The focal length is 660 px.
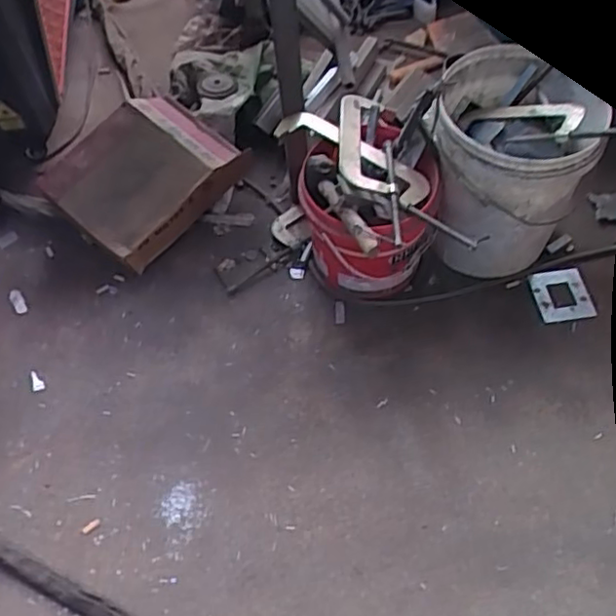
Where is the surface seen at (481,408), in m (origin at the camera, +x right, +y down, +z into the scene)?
(0.352, 0.204, 1.333)

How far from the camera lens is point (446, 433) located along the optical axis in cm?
130.2

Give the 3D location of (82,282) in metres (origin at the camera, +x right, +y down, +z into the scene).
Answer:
(-0.537, -0.061, 1.566)

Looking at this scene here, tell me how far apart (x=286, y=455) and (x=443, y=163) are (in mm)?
665

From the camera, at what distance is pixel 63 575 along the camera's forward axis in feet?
3.756

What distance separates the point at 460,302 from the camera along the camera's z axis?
1512 millimetres

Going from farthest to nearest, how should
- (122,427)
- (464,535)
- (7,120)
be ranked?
1. (7,120)
2. (122,427)
3. (464,535)

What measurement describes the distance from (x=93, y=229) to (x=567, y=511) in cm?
116.8

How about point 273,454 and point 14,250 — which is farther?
point 14,250

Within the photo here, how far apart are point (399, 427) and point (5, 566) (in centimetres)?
76.2

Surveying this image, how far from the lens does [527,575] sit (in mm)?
1146

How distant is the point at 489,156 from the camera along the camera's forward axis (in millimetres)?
1230

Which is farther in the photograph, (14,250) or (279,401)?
(14,250)

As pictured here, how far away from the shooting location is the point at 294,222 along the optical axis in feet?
5.310

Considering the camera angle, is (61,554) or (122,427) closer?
(61,554)

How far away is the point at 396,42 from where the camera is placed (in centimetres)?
233.1

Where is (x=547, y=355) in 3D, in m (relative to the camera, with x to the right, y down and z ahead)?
(0.518, 0.102, 1.427)

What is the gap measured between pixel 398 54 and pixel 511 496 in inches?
63.94

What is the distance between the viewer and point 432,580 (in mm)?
1145

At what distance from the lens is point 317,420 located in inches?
51.87

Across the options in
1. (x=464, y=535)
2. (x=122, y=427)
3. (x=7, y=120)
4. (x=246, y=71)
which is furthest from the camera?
(x=246, y=71)

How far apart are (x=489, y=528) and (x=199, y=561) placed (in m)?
0.525

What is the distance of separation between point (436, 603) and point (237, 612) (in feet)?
1.113
